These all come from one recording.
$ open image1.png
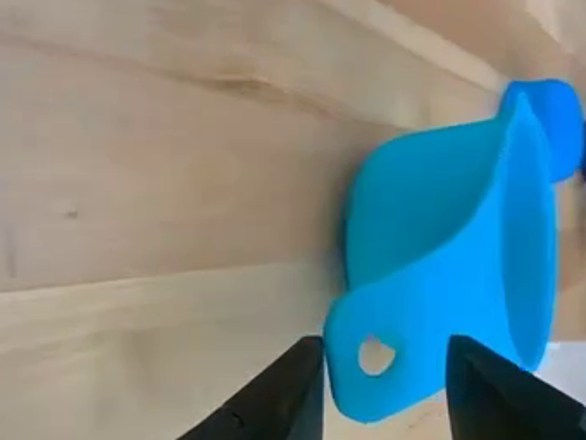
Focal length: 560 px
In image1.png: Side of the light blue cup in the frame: right.
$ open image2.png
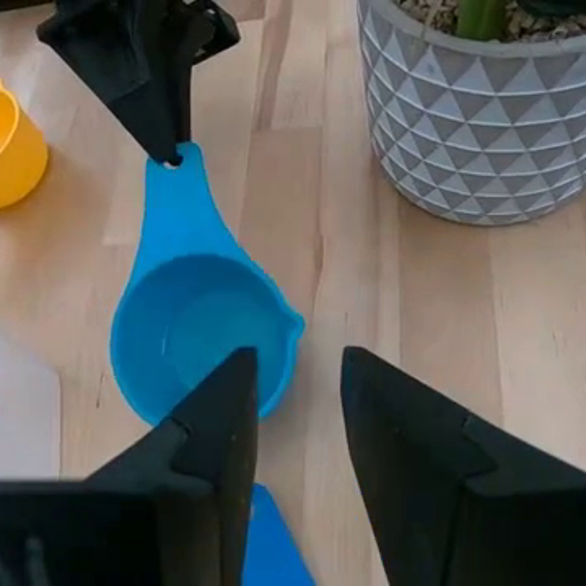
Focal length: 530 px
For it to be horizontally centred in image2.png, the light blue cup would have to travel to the right.
